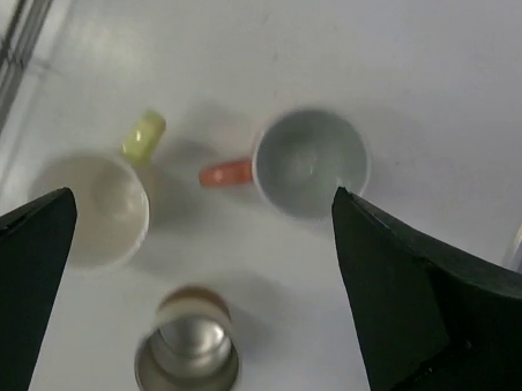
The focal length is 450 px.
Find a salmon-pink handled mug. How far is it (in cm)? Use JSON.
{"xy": [310, 151], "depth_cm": 39.0}
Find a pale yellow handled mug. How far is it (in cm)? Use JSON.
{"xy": [105, 180], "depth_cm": 39.4}
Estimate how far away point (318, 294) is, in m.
0.408
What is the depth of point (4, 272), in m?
0.102
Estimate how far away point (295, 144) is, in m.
0.389
